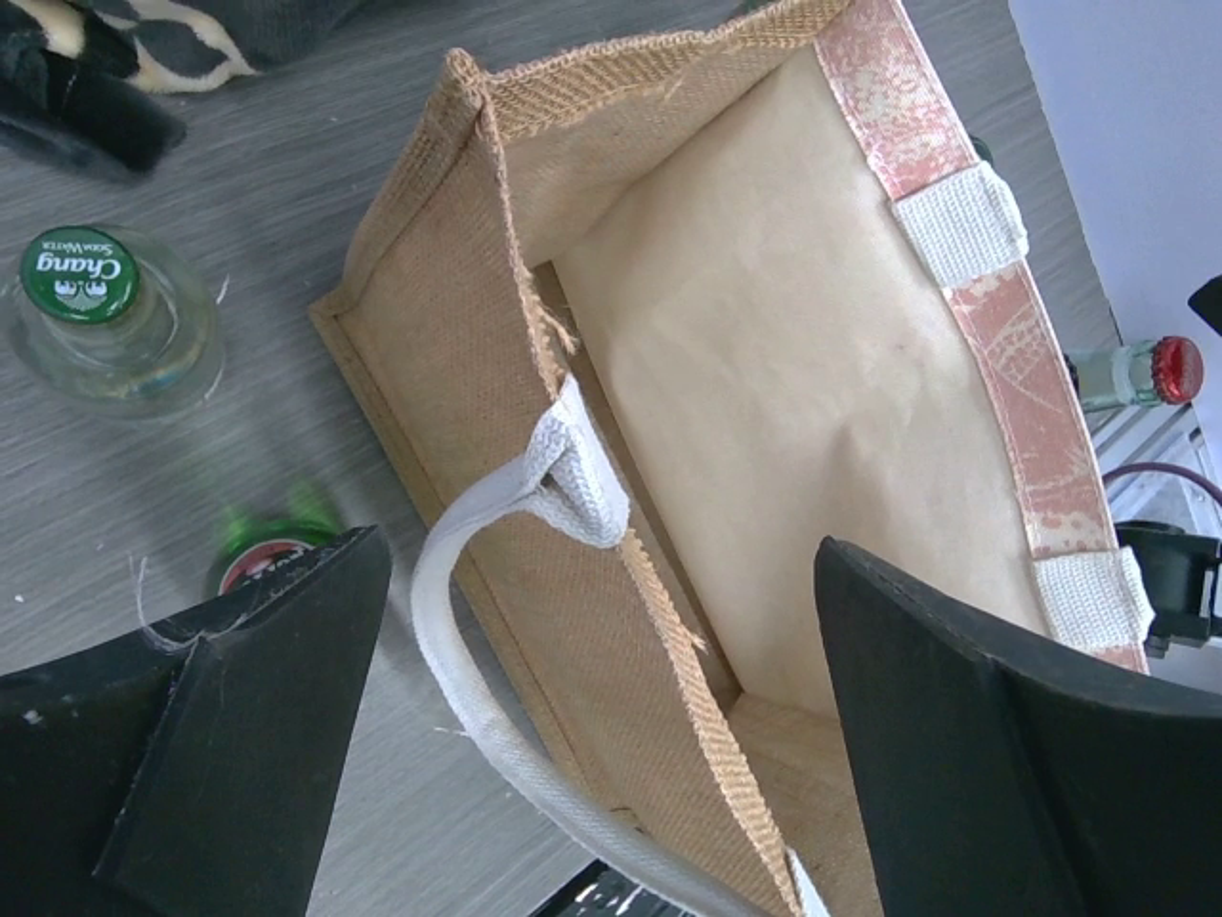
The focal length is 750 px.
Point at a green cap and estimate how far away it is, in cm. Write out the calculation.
Pixel: (79, 276)
Edges: (79, 228), (79, 323)
Size in pixels = 323 − 228 = 95 px
Physical size ≈ 2.6 cm
Distance = focal length × physical size / size in pixels = 750 × 2.6 / 95 = 20.5 cm
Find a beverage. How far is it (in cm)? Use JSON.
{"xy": [111, 316], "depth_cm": 20.3}
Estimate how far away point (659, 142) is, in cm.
27.8
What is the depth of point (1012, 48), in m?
0.634
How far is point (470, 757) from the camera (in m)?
0.413
